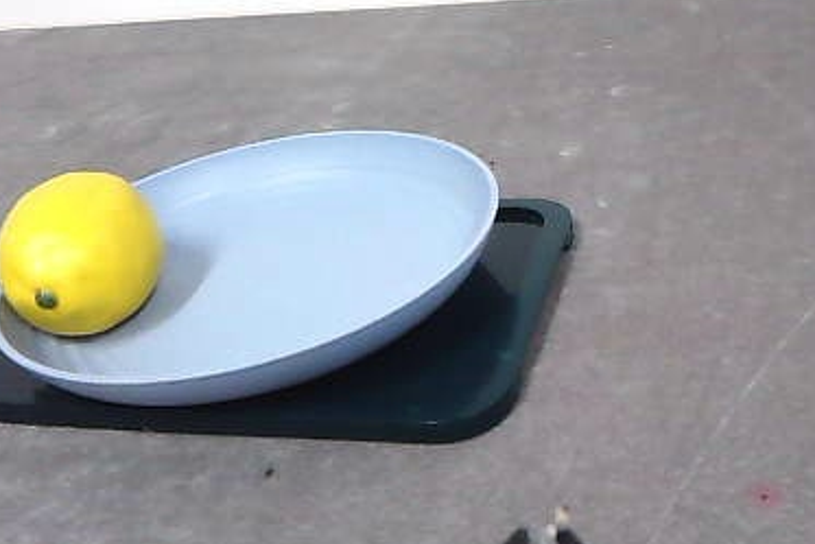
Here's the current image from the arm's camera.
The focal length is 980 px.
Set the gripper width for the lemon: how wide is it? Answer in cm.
Roughly 6.2 cm.
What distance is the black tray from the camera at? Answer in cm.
It's about 34.7 cm away.
